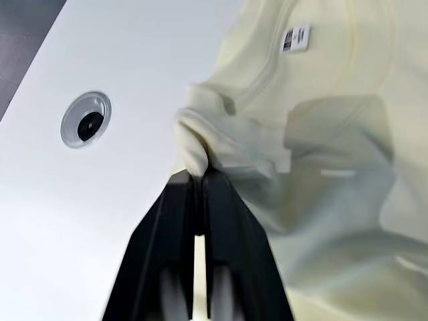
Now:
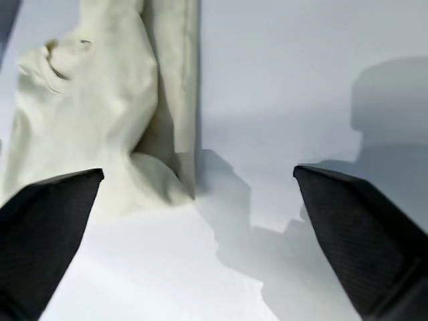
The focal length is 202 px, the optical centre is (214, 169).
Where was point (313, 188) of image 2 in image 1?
on the gripper
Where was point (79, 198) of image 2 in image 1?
on the gripper
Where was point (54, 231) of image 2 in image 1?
on the gripper
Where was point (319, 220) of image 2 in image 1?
on the gripper
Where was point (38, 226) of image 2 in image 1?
on the gripper
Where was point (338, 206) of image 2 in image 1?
on the gripper
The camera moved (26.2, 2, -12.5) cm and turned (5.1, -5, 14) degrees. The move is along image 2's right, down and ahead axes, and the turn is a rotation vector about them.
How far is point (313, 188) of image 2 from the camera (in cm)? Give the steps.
Same point in image 1: it moves with the camera, so can't triangulate
Estimated depth ≈ 8.2 cm
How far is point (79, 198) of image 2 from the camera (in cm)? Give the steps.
Same point in image 1: it moves with the camera, so can't triangulate
Estimated depth ≈ 8.2 cm
